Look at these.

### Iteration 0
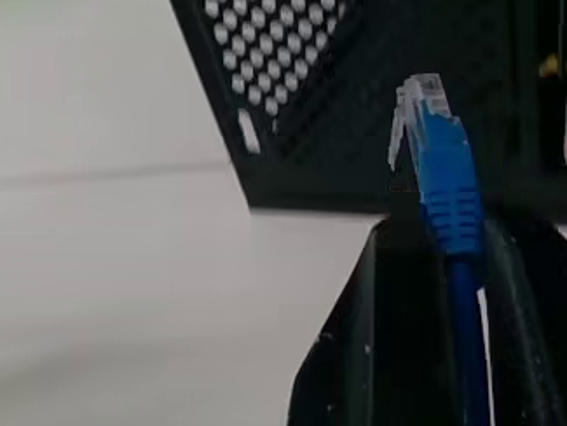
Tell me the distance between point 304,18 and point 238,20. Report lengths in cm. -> 2.4 cm
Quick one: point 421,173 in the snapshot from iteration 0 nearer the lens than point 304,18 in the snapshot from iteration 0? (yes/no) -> Yes.
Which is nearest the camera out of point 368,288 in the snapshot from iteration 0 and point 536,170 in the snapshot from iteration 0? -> point 368,288 in the snapshot from iteration 0

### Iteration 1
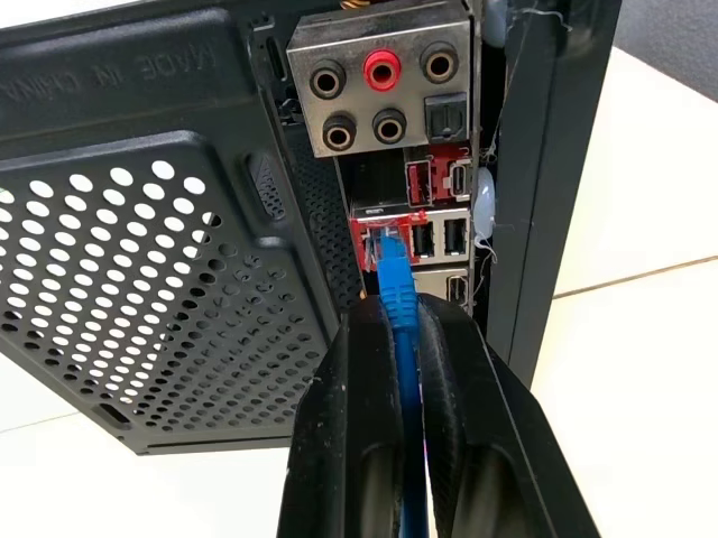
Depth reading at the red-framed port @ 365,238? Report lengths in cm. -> It's 12.1 cm away.
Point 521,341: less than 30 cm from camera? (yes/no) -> Yes.
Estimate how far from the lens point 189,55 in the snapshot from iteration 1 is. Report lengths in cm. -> Roughly 8.4 cm from the viewpoint.
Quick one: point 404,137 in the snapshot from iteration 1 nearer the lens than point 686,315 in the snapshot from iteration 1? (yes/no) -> Yes.
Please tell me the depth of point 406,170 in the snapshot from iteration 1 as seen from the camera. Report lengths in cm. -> Close to 10.8 cm.
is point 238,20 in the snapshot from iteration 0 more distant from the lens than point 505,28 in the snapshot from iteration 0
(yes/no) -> Yes.
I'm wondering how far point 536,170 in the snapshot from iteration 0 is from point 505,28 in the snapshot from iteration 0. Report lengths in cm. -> Around 5.9 cm, point to point.
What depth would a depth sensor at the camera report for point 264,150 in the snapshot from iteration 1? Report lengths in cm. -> Maybe 10.1 cm.
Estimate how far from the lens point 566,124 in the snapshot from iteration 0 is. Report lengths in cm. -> Point 566,124 in the snapshot from iteration 0 sits about 22.3 cm away.
